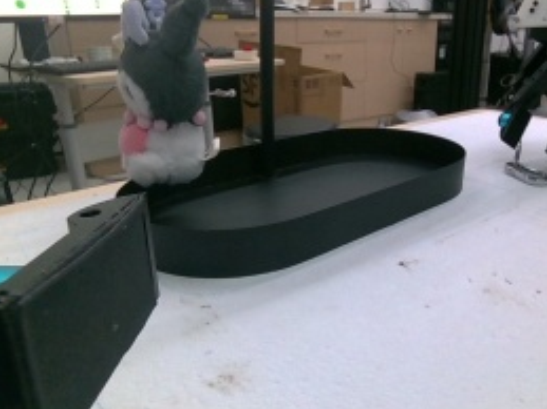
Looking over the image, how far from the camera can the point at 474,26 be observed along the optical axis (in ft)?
4.607

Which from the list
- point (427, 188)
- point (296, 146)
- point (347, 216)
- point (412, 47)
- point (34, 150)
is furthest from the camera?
point (412, 47)

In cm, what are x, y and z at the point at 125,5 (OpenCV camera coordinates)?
(-8.8, -12.1, 28.4)

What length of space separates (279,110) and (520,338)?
2194mm

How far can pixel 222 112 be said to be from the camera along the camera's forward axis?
8.154ft

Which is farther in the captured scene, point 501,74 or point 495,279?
point 501,74

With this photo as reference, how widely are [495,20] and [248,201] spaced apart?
11.807ft

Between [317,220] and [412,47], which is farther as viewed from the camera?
[412,47]

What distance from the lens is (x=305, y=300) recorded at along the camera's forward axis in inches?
9.43

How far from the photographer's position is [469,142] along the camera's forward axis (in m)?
0.520

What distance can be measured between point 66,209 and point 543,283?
1.127ft

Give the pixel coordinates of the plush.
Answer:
(163, 95)

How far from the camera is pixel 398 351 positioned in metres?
0.198

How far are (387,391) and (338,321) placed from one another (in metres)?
0.048

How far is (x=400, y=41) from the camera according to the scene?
10.536 ft

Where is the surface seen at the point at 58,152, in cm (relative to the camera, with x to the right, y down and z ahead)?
(-118.4, -29.1, 269.0)

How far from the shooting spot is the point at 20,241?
329 millimetres

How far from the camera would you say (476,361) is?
0.187 meters
